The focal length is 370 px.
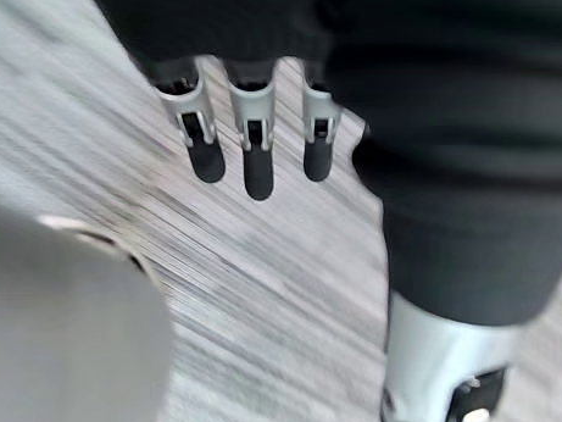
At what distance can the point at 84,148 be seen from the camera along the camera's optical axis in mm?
514

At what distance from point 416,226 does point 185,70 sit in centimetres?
9.8

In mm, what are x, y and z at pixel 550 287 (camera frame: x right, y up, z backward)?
(52, -15, -69)

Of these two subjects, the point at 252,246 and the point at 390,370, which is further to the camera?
the point at 252,246

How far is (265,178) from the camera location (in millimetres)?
211

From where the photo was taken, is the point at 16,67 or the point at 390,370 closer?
the point at 390,370

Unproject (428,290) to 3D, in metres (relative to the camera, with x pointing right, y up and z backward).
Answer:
(0.030, -0.016, -0.072)

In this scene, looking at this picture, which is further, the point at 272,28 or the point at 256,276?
the point at 256,276

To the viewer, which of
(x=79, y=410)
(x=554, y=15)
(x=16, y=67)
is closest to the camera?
(x=554, y=15)

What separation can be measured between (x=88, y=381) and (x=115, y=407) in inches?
1.00

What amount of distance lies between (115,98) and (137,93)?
30 mm

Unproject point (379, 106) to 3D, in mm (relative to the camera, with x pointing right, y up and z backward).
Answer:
(15, 16, -59)

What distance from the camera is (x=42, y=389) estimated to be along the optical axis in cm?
13.6

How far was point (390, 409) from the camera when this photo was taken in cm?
9.8

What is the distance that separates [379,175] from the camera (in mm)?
66

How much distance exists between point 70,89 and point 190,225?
0.760 feet

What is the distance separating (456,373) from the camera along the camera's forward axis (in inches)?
3.08

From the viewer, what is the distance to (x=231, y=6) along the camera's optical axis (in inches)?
2.43

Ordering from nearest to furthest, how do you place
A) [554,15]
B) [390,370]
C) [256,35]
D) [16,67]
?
[554,15] → [256,35] → [390,370] → [16,67]

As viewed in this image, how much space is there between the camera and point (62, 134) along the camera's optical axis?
50.9cm

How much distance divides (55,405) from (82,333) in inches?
1.16

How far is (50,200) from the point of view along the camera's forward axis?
1.596ft

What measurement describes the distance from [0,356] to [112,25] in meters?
0.116
